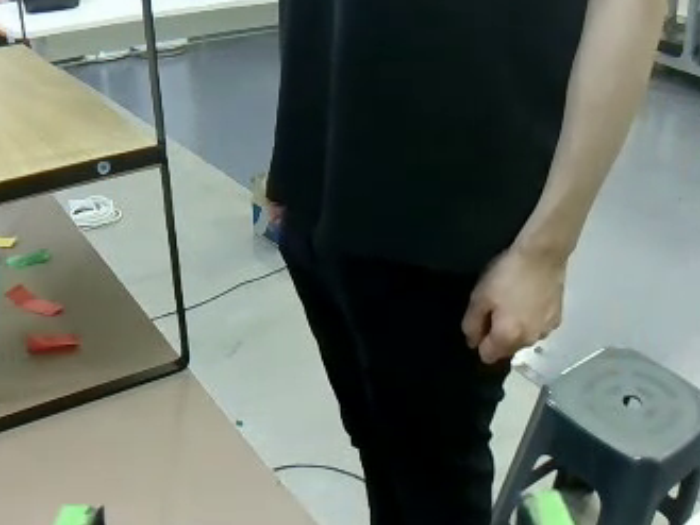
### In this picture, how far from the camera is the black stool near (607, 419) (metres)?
1.113 m

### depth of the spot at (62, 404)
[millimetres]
465 mm

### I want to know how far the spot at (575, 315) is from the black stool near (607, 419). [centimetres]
99.1 cm

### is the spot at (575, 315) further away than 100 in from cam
no

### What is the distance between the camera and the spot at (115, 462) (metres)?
0.427 m

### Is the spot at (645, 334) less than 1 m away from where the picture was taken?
no

